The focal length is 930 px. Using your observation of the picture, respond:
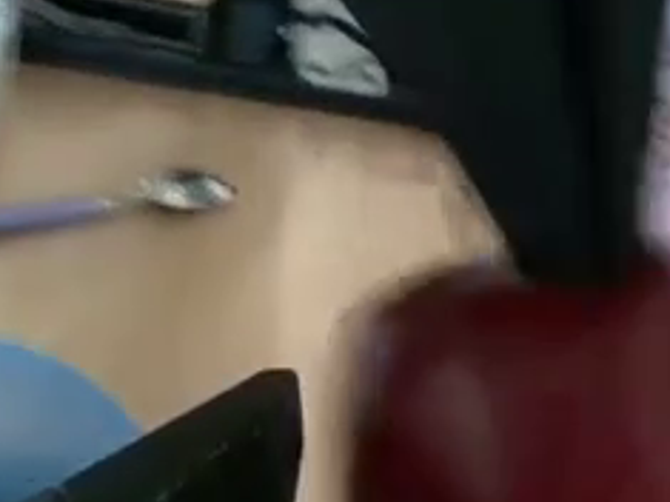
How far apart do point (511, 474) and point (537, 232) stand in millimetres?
30

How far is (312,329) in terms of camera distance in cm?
46.3

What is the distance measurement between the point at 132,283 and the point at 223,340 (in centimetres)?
5.4

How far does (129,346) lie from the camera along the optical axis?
435 millimetres

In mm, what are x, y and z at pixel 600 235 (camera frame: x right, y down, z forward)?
(30, -2, 102)

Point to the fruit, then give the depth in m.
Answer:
(620, 497), 0.084 m

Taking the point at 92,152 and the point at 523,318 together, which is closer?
the point at 523,318

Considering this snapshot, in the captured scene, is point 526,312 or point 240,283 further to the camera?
point 240,283

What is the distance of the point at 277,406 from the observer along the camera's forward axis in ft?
0.324

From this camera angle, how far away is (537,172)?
103 millimetres

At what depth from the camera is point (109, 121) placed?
21.77 inches

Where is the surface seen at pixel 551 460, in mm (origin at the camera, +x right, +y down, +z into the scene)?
(21, 20, 88)

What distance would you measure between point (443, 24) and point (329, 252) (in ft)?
1.320

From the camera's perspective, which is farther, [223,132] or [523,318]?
[223,132]

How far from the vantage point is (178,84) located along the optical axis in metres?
0.587

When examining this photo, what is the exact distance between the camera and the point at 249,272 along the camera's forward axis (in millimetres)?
484

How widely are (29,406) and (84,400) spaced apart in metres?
0.022

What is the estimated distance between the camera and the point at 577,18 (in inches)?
3.91
